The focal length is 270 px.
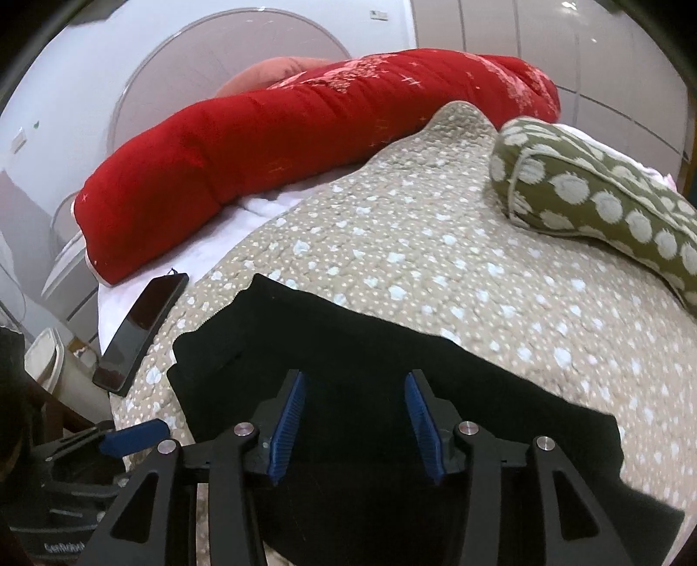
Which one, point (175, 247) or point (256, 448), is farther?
point (175, 247)

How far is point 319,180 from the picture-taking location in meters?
0.389

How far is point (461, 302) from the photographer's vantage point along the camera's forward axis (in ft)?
0.657

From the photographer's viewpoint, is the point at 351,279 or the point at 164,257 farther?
the point at 164,257

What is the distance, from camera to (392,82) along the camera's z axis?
1.021 feet

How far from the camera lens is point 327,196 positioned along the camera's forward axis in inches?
12.64

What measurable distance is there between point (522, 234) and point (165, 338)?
38.8cm

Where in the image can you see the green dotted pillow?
(600, 196)

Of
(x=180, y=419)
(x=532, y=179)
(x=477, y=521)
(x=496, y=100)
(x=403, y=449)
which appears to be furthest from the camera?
(x=496, y=100)

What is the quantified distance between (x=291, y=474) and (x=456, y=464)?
0.315 feet

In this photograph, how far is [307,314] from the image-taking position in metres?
0.178

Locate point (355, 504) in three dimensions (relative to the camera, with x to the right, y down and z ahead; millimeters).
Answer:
(3, 99, 110)

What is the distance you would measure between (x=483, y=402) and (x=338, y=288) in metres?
0.146

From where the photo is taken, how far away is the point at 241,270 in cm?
26.0

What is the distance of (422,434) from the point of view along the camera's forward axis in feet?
0.277

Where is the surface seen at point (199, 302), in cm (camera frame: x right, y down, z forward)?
(-15.2, -0.6, 24.1)

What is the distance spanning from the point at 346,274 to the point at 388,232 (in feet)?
0.247

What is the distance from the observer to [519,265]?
0.219 m
